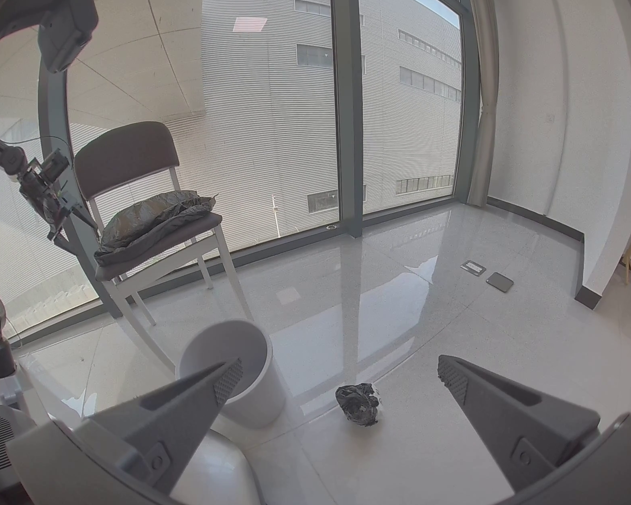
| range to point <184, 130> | 32.9 in |
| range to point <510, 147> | 56.7 in |
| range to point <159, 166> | 26.6 in |
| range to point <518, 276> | 31.9 in |
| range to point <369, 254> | 45.5 in |
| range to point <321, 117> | 43.1 in |
